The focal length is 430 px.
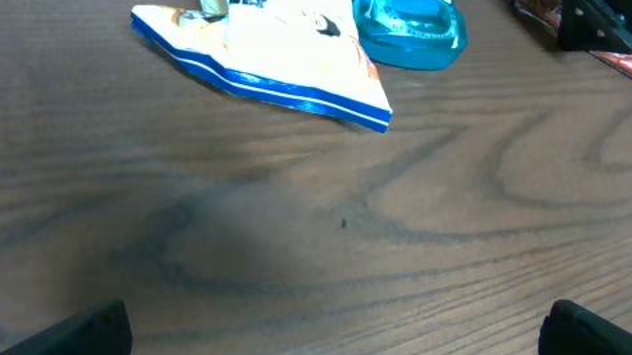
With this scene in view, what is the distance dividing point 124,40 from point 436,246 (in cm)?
21.1

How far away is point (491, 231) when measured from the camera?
0.856ft

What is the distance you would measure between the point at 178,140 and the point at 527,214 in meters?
0.217

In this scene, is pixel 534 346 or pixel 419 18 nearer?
pixel 534 346

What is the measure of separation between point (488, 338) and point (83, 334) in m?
0.214

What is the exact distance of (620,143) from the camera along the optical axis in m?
0.320

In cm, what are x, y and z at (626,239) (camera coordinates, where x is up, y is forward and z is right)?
(-4.3, 28.7, 21.3)

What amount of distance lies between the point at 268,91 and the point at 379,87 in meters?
0.062

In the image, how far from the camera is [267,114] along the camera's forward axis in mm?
251

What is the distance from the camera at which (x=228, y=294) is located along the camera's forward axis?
0.688 feet

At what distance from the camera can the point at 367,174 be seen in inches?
9.98

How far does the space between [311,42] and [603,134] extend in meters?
0.243

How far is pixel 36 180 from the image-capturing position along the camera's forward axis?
0.677ft

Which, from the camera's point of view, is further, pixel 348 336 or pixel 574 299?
pixel 574 299

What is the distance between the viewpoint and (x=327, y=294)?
222mm

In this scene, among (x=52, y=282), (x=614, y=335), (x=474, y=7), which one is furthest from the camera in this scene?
(x=474, y=7)

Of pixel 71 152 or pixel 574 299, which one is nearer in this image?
pixel 71 152

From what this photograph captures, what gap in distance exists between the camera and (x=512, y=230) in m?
0.266

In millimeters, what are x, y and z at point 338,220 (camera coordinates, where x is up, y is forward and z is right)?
(-24, 238, 12)

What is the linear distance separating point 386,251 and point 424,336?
0.159 feet

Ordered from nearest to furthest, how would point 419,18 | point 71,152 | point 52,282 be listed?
point 52,282 < point 71,152 < point 419,18

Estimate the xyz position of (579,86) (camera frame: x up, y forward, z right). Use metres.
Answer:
(0.073, 0.332, 0.210)

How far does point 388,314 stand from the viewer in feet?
0.741
